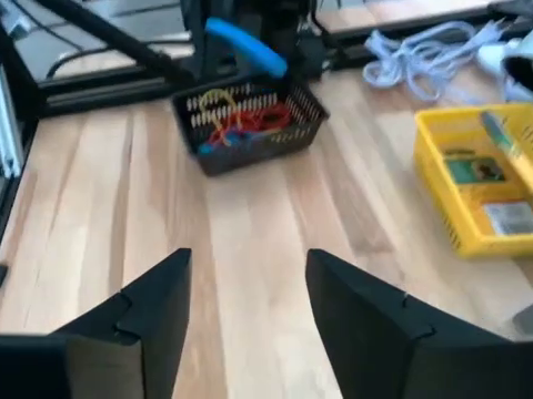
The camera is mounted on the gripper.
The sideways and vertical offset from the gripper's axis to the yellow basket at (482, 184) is 24.2 centimetres right and 4.8 centimetres down.
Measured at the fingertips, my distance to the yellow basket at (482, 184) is 33.5 centimetres.
